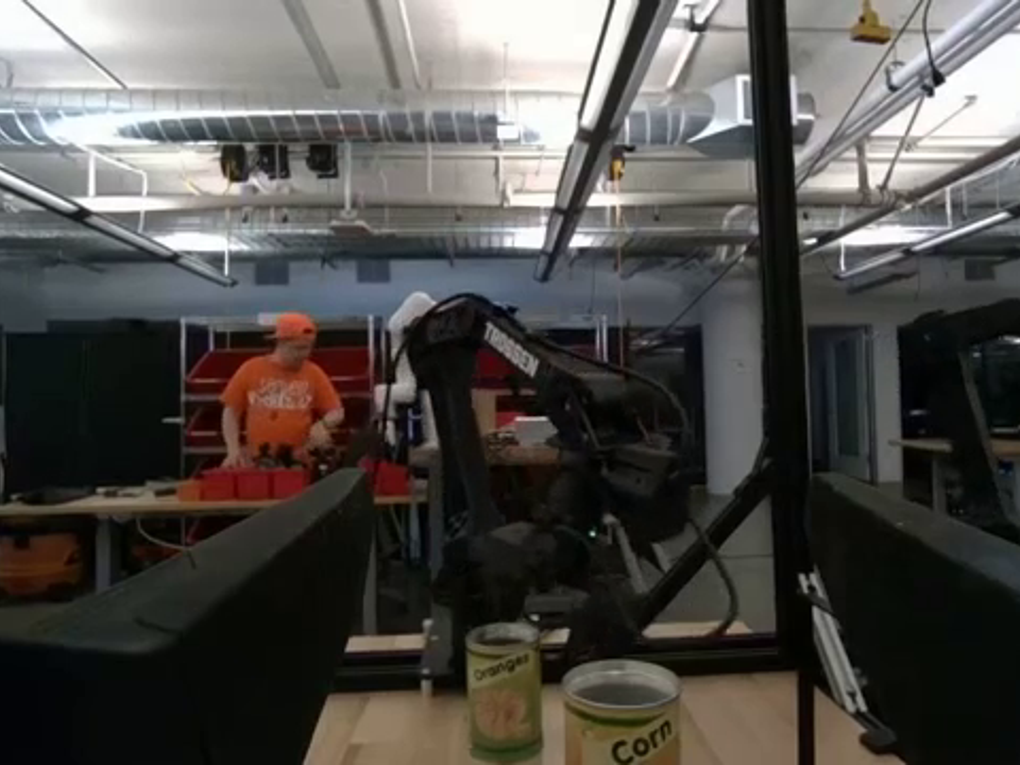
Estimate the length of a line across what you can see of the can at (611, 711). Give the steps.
Physical size: about 6.1 cm
Edge pixels: (566, 711), (678, 711)
Size in pixels = 678 - 566 = 112 px
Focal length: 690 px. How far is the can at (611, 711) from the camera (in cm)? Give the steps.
Distance from the camera = focal length * physical size / size in pixels = 690 * 6.1 / 112 = 37.6 cm
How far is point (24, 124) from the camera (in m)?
3.315
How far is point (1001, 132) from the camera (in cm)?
404.7
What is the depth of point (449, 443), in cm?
77.6
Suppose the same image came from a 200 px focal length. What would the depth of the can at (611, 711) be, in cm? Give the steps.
Distance from the camera = focal length * physical size / size in pixels = 200 * 6.1 / 112 = 10.9 cm
